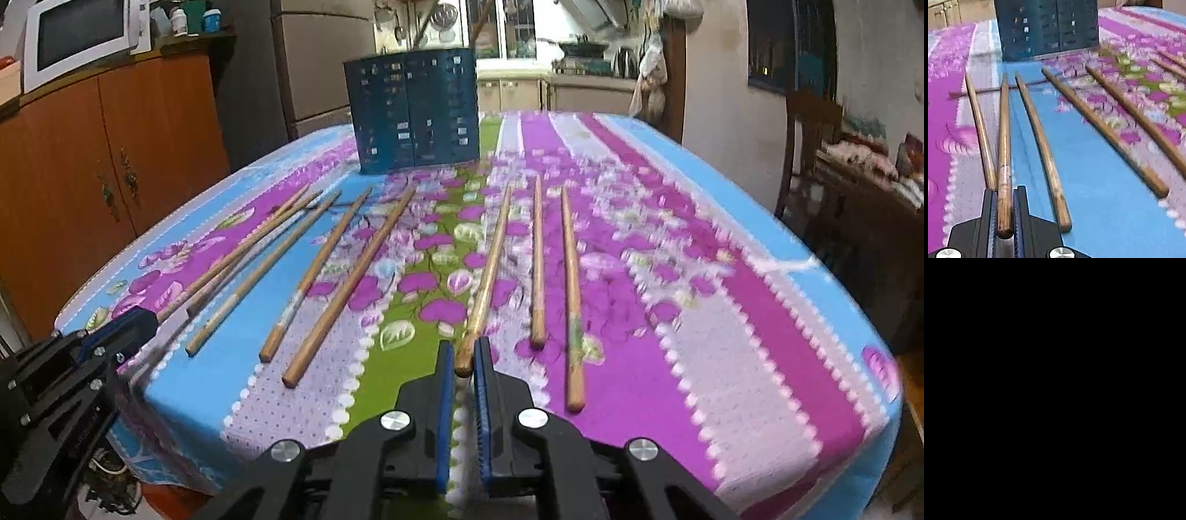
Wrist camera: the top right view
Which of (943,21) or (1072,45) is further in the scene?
(943,21)

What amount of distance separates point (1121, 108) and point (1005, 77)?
15.1cm

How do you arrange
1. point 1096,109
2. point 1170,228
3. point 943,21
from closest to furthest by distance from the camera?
point 1170,228, point 1096,109, point 943,21

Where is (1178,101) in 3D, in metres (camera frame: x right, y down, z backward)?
(0.114, -0.024, -0.266)

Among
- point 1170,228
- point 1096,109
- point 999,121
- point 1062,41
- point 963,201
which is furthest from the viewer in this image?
point 1062,41

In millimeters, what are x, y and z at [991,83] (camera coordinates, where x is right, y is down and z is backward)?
(-73, -52, -334)

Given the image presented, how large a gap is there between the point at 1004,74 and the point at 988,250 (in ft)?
0.960

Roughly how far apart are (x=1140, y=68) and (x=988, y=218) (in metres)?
0.295

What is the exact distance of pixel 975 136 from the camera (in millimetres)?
232

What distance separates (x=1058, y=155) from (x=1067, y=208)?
53 mm

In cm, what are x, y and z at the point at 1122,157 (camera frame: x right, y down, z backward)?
(4.3, 1.9, -19.6)

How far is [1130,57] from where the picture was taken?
15.37 inches

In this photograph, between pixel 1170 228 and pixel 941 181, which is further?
pixel 941 181

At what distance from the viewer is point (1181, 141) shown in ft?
0.686

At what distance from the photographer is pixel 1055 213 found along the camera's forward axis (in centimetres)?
15.6

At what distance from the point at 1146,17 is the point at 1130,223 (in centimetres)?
63.9

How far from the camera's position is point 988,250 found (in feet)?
0.282

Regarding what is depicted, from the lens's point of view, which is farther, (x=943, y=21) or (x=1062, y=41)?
(x=943, y=21)

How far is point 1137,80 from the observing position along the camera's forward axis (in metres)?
0.313

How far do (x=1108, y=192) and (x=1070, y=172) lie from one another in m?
0.029

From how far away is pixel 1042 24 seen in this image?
0.383 metres

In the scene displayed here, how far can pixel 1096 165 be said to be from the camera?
0.628ft

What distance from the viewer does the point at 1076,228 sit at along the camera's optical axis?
0.147 meters
